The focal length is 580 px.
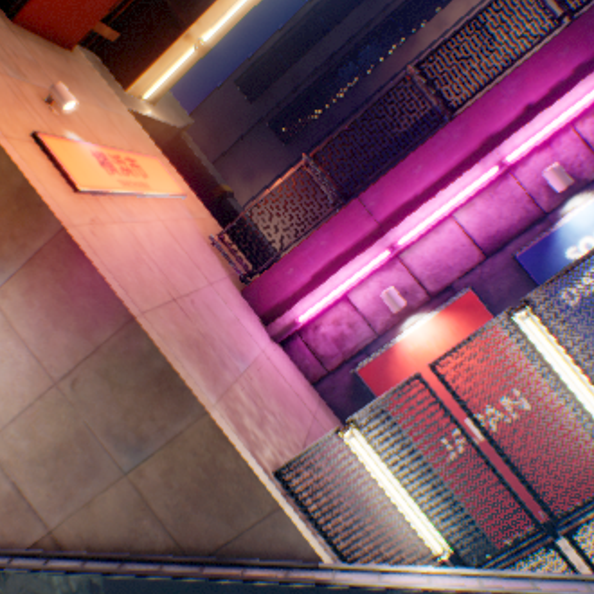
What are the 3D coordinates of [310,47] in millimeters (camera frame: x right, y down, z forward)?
(674, -13743, 31272)

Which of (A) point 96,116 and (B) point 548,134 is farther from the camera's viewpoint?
(A) point 96,116

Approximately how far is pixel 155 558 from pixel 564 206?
859 centimetres

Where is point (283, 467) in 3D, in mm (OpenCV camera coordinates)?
(-196, 2167, 7478)

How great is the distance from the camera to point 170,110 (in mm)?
19297

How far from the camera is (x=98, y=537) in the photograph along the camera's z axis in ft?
25.7

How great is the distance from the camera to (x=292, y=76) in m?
30.6

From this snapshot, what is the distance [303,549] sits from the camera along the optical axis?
736 centimetres

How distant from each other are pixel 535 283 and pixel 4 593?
31.3ft

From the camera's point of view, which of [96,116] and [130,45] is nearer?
[96,116]

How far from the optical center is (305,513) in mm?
7473

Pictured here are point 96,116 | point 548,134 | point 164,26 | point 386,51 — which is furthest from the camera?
point 386,51

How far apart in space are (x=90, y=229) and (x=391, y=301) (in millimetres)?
5399

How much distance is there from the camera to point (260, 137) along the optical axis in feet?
103

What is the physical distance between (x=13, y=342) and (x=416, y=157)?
7.38m

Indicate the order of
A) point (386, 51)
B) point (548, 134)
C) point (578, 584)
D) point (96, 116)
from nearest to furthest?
point (578, 584), point (548, 134), point (96, 116), point (386, 51)

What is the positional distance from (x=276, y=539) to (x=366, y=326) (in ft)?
15.5

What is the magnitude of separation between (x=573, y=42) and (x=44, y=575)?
37.6ft

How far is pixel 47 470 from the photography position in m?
7.80

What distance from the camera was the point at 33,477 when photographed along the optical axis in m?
7.85

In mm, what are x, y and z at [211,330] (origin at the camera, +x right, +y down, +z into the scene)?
(-1369, 512, 9030)

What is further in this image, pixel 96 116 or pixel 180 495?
pixel 96 116

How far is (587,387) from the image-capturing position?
6.68m
